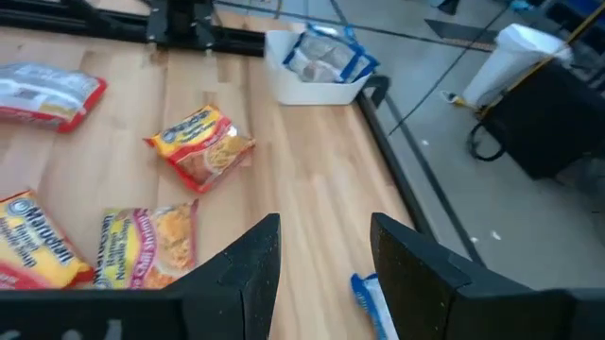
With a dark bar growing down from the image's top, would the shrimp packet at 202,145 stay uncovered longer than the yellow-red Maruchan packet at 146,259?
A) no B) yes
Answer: A
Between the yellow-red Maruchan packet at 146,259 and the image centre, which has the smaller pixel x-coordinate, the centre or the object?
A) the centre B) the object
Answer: B
